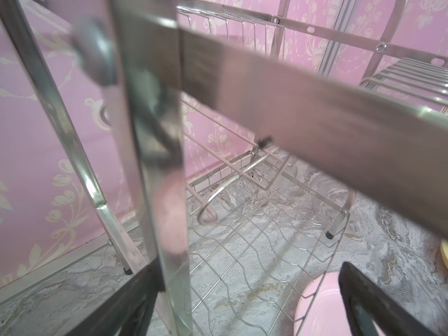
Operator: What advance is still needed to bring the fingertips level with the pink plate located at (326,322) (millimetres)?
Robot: 92 millimetres
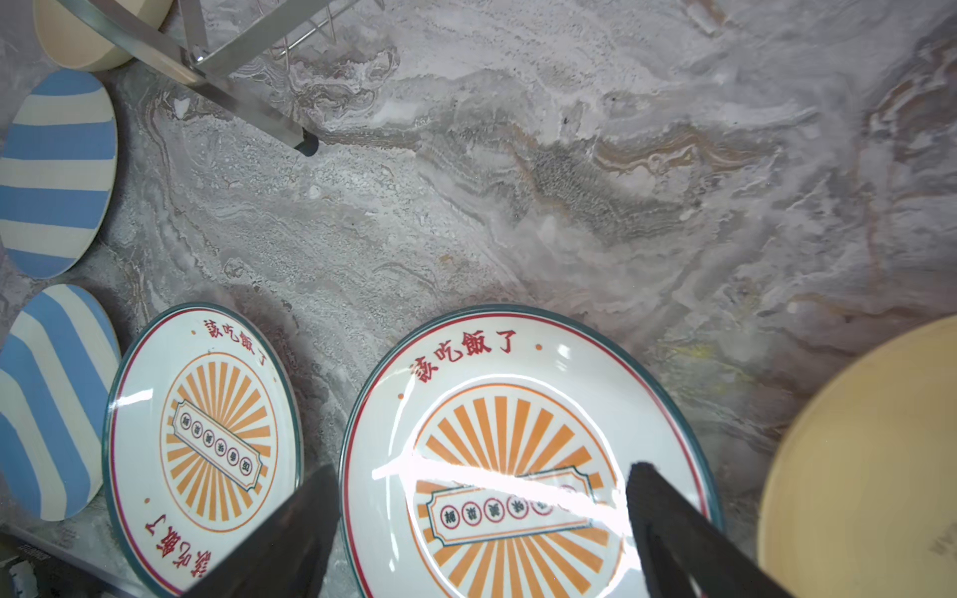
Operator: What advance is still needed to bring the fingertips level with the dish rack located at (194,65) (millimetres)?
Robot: 146 millimetres
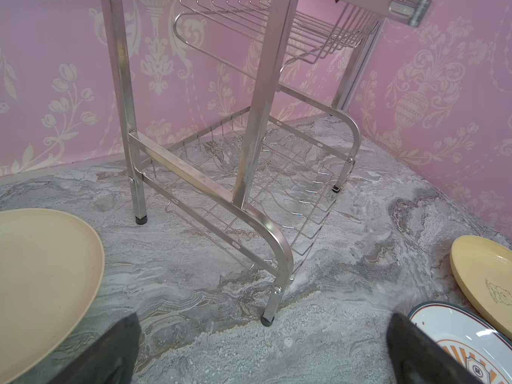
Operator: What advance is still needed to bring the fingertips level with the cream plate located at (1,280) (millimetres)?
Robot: 152 millimetres
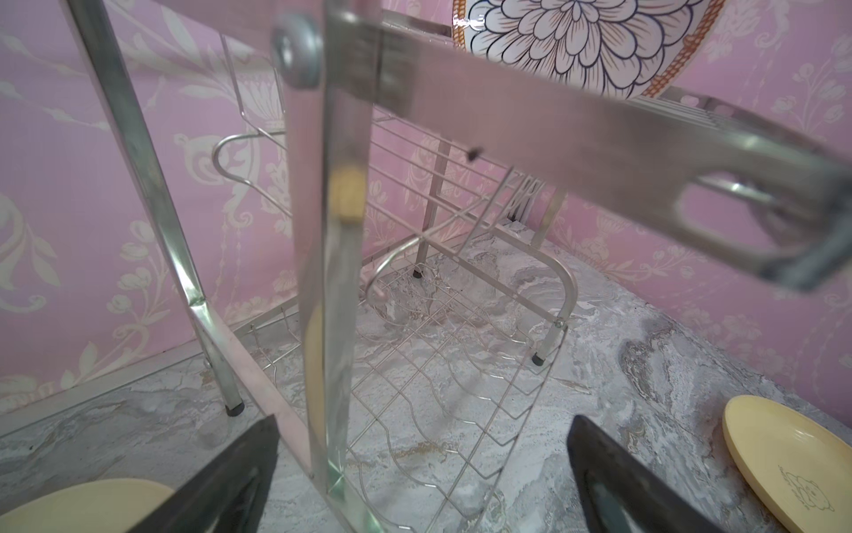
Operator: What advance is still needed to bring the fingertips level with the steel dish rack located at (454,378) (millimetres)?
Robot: 221 millimetres
